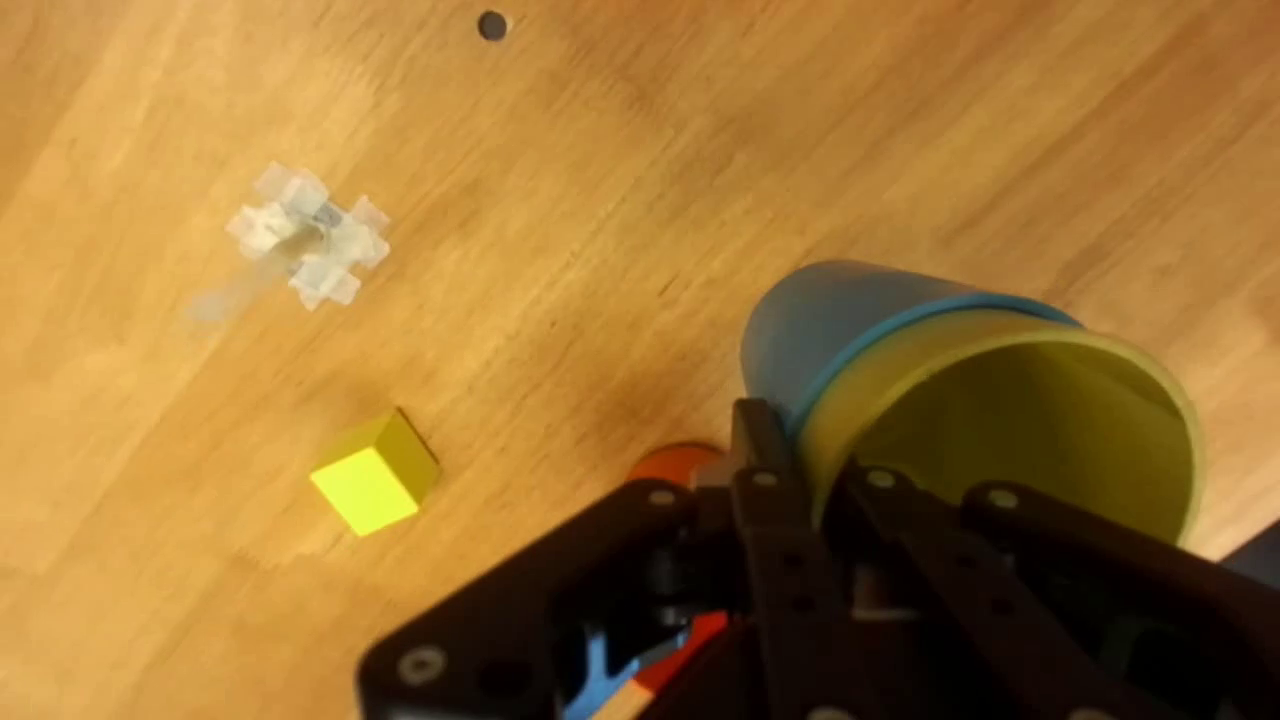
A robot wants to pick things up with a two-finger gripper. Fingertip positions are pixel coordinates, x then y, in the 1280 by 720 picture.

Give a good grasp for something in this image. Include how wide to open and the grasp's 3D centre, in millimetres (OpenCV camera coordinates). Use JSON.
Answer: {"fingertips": [[192, 262], [304, 303]], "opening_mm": 29, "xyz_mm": [-109, -22, 204]}

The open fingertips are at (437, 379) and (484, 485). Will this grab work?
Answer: No

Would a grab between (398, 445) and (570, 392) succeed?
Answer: No

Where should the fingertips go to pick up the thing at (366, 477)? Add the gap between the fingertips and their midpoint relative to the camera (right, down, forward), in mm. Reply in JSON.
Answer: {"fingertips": [[319, 389], [435, 520]], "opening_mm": 76, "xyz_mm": [-108, 39, 302]}

